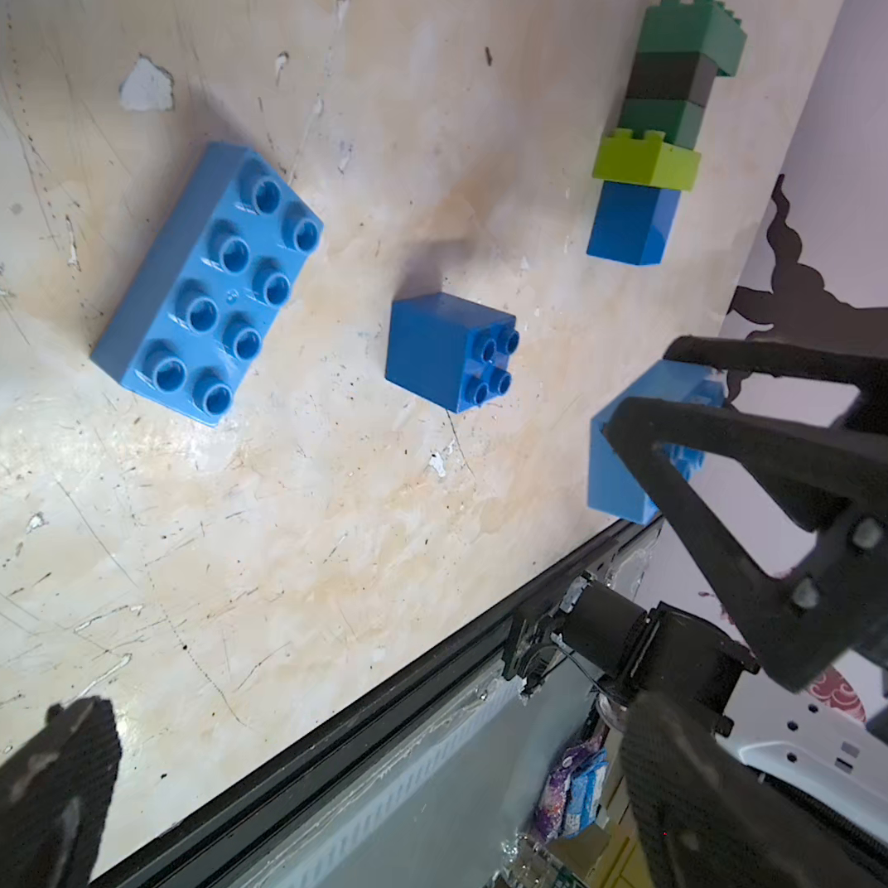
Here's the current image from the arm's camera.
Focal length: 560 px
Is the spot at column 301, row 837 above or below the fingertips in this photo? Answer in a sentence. The spot at column 301, row 837 appears below the fingertips in the photo.
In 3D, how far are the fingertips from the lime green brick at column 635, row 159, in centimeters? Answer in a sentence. Distance from the claw tips to the lime green brick at column 635, row 159 is estimated at 28.9 centimetres.
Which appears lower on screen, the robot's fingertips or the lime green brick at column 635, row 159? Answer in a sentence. The robot's fingertips are lower in the image.
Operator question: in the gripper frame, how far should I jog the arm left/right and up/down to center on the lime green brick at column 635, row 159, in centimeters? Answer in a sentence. Move the gripper 13.8 centimetres to the right and 7.0 centimetres up.
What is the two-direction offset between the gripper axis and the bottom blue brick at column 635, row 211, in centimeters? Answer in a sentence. Pointing the fingers straight at the bottom blue brick at column 635, row 211 calls for a shift of 14.7 centimetres to the right and 4.6 centimetres up.
